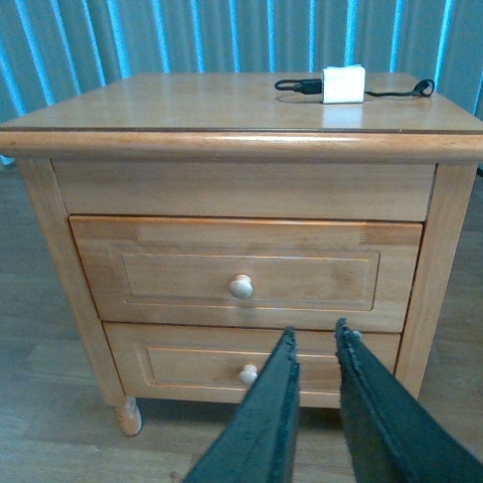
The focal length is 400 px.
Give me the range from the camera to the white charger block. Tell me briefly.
I'd estimate 45.4 centimetres.

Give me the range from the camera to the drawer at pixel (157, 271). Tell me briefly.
I'd estimate 44.9 centimetres.

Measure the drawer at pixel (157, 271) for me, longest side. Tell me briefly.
My estimate is 36.5 centimetres.

